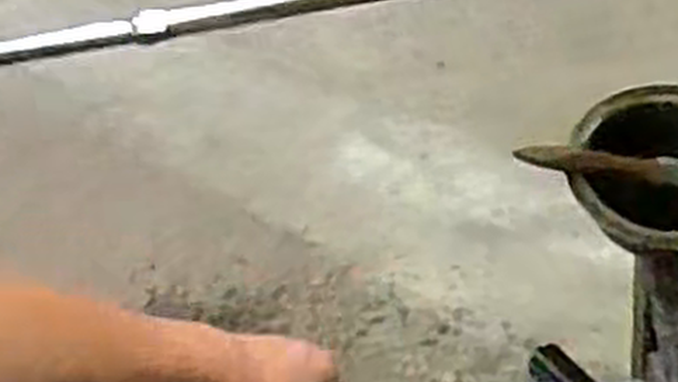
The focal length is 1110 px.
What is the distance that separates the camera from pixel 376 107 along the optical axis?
1.83 metres

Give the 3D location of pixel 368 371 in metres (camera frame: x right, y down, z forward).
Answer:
(0.043, 0.257, 1.608)

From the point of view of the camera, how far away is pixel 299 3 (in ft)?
2.17

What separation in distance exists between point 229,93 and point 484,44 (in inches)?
17.13

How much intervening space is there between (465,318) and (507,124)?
14.42 inches

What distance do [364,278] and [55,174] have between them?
589mm

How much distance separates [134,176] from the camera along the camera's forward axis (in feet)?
6.21

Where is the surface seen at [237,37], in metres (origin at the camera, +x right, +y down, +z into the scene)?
(-0.167, -0.257, 1.875)

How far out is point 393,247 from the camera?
5.733 feet

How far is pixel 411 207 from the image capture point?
1752 mm

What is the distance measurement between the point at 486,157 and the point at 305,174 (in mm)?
295

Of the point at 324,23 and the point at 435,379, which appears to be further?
the point at 324,23

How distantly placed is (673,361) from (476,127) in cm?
112.4

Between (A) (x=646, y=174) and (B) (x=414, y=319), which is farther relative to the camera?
(B) (x=414, y=319)

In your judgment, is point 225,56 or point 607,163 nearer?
point 607,163

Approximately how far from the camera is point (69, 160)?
6.322 ft

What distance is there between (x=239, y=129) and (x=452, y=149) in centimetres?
35.6

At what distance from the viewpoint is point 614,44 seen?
68.12 inches

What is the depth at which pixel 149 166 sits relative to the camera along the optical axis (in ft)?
6.19

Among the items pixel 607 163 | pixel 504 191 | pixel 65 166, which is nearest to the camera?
pixel 607 163

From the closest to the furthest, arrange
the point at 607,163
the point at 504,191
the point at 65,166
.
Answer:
1. the point at 607,163
2. the point at 504,191
3. the point at 65,166

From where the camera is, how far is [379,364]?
63.58 inches

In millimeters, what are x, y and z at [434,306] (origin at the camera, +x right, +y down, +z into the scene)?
(138, 167, 1612)
